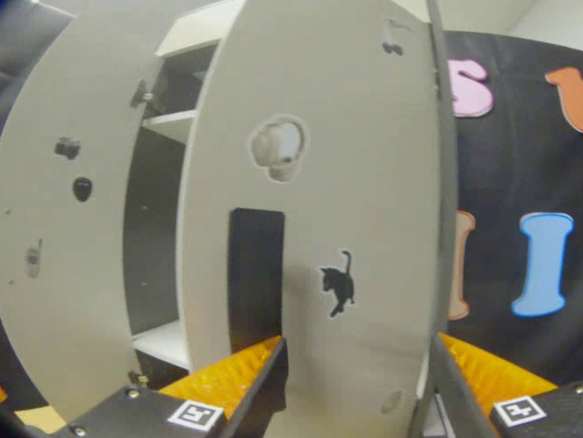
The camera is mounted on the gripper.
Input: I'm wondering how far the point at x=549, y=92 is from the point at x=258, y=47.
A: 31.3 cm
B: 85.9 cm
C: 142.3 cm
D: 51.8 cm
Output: B
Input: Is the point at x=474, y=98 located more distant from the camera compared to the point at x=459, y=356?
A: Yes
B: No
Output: A
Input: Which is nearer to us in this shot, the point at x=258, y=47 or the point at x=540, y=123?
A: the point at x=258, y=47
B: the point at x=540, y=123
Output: A
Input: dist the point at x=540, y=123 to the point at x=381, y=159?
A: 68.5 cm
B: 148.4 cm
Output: A
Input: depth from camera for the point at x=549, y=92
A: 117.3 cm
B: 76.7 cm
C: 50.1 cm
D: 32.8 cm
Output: C
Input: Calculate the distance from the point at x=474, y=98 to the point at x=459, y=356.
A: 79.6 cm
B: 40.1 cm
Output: A
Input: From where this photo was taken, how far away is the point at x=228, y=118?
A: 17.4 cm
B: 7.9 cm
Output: A
